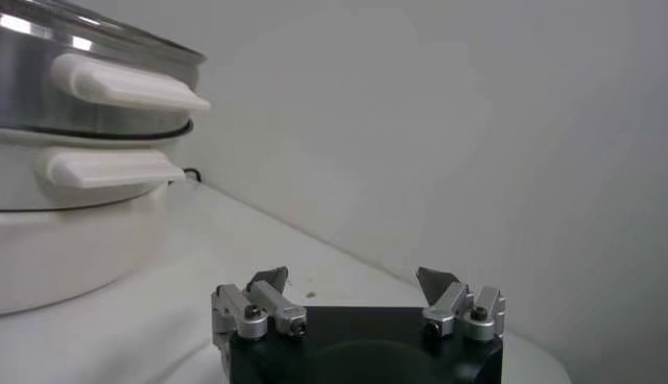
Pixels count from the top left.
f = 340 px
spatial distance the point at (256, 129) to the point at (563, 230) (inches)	19
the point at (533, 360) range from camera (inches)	18
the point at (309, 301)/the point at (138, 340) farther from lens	point at (309, 301)
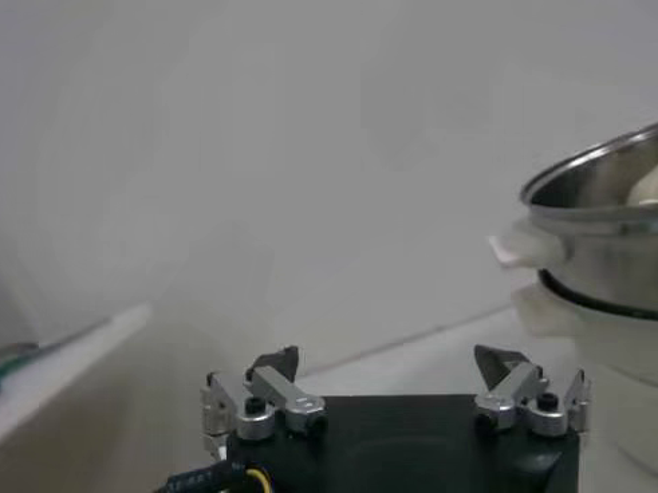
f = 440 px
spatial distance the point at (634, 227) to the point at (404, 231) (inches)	17
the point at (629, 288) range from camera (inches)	10
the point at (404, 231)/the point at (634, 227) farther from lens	point at (404, 231)
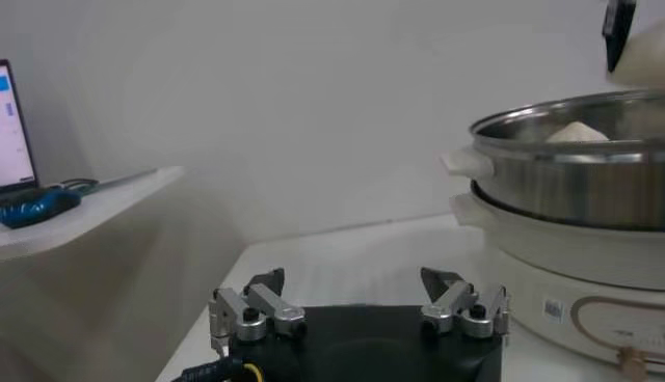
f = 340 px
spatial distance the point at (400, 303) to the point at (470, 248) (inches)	7
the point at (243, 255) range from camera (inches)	28
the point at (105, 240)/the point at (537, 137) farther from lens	point at (105, 240)
